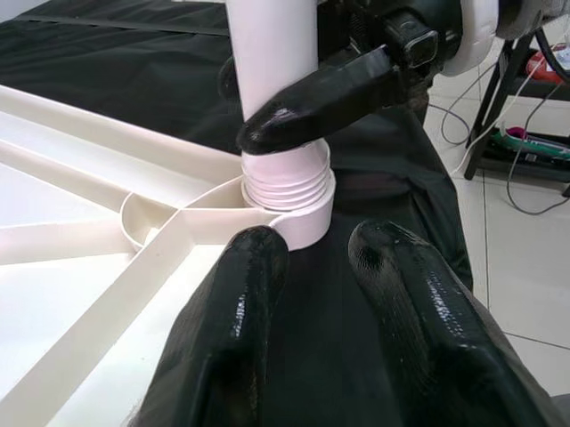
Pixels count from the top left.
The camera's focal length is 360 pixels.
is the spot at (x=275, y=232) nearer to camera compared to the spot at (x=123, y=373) Yes.
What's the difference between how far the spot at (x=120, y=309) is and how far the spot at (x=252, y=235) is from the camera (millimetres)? Looks like 81 millimeters.
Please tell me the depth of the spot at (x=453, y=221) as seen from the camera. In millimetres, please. About 248 millimeters from the camera.
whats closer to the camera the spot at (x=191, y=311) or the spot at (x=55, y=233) The spot at (x=191, y=311), by the look of it.
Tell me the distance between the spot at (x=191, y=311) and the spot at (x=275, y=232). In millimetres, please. approx 34 millimeters
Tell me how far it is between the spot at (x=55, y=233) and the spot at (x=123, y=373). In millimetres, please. I'd say 96 millimeters.
